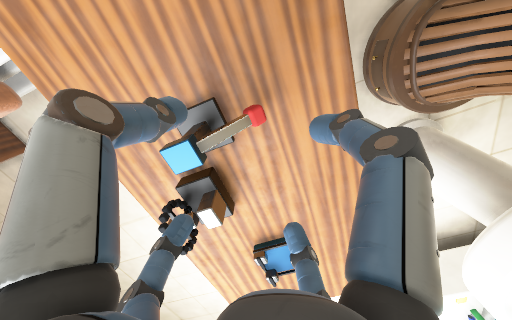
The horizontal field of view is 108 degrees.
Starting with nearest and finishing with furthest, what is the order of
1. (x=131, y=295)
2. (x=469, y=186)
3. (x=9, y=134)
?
1. (x=131, y=295)
2. (x=469, y=186)
3. (x=9, y=134)

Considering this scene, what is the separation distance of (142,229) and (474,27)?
249.8cm

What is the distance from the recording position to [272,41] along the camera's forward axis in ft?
1.20

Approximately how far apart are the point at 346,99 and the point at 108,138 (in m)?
0.45

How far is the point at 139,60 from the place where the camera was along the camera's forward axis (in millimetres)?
380

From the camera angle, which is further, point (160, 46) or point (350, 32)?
point (350, 32)

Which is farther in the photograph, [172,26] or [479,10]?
[479,10]

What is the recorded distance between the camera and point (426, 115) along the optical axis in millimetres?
1289

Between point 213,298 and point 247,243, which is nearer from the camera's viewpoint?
point 247,243

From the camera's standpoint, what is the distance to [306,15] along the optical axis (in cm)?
34.6

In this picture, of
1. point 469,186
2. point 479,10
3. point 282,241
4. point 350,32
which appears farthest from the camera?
point 350,32

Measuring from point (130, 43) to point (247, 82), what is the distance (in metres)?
0.24

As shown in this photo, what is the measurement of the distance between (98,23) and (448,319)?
3.73m

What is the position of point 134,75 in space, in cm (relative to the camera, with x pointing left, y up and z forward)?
(25.5, 17.7, 39.3)

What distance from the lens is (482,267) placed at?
639 mm

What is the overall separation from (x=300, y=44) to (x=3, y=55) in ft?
3.86

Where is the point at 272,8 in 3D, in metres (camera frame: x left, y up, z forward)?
(-0.030, 0.276, 0.341)

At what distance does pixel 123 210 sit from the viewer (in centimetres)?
168.8

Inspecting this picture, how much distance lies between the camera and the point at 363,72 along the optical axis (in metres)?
1.14

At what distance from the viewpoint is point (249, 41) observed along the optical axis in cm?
36.5

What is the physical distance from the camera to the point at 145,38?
0.36 meters

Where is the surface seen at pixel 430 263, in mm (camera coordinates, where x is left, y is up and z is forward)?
(-45, -27, 48)

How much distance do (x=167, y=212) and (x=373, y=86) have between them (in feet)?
4.22
